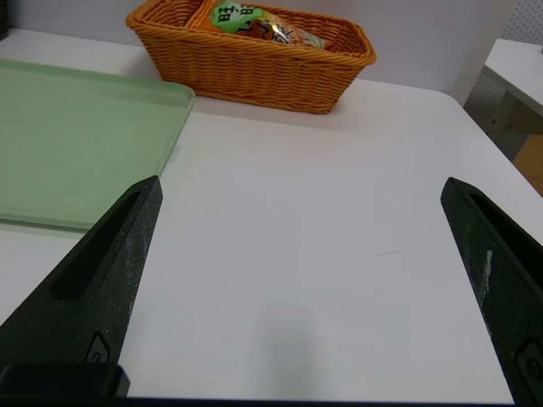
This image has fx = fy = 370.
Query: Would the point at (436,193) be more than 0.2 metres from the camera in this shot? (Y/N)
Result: Y.
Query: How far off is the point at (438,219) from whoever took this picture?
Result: 34.0 centimetres.
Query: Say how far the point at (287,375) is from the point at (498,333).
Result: Close to 14.4 centimetres.
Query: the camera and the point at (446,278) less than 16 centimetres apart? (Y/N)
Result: N.
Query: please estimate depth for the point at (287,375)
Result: Close to 20.7 centimetres.
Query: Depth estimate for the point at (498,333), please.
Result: 8.6 centimetres from the camera.
